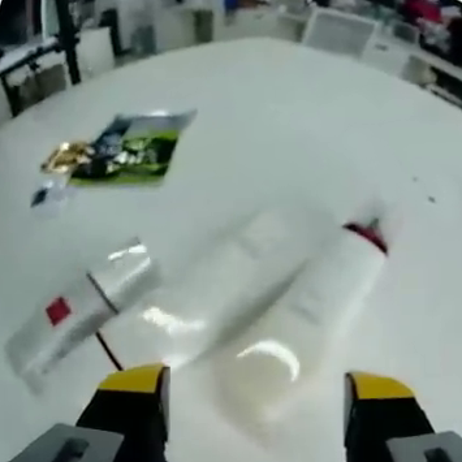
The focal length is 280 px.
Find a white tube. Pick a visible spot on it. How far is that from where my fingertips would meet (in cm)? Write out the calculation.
Where the fingertips would meet: pixel (272, 354), depth: about 12.8 cm
White tube: pixel (194, 310), depth: about 14.7 cm
Forward = object depth - fingertip depth = 14.7 - 12.8 = 1.9 cm
Right of the fingertips: about -4.2 cm
Down from the fingertips: about -1.8 cm
Distance = sqrt(forward^2 + right^2 + down^2) = sqrt(1.9^2 + (-4.2)^2 + (-1.8)^2) = 4.9 cm
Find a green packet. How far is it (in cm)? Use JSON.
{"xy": [133, 152], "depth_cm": 27.1}
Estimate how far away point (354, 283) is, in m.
0.151
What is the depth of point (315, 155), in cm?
28.7
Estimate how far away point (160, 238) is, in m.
0.203
